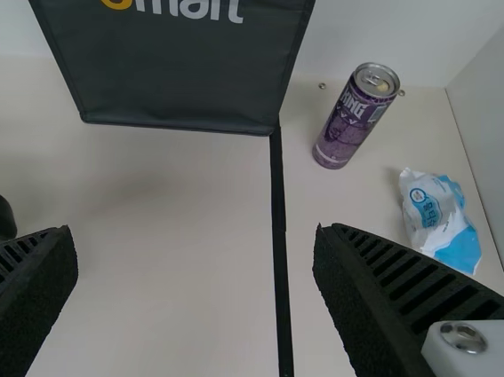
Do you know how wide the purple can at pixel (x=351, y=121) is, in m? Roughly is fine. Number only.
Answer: 0.05
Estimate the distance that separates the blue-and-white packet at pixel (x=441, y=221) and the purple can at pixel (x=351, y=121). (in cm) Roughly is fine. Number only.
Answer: 17
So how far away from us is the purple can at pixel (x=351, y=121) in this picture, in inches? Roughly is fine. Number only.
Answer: 17
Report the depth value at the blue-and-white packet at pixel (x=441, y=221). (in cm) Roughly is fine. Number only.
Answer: 44
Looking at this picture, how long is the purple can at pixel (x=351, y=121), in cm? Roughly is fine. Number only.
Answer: 15
